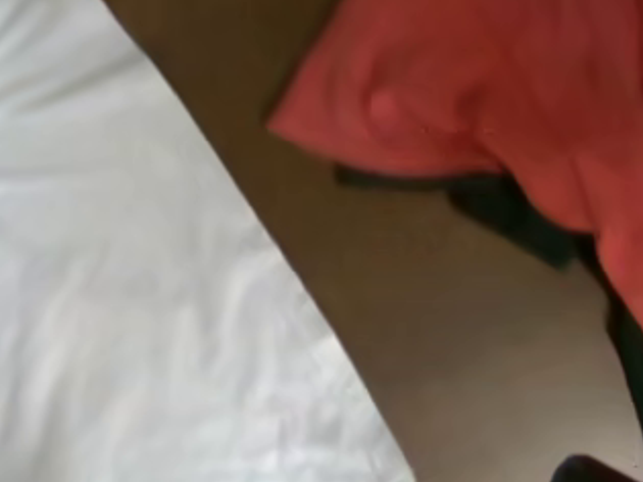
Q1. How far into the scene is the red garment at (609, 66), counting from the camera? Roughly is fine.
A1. 17 inches

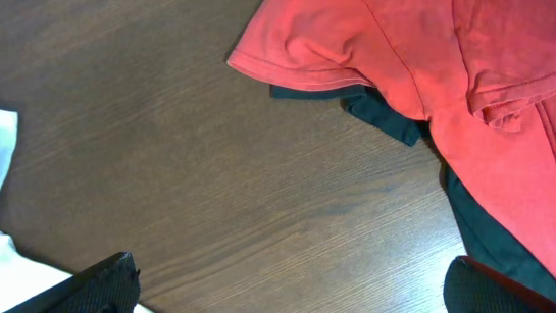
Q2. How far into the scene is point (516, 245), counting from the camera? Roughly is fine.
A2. 12 inches

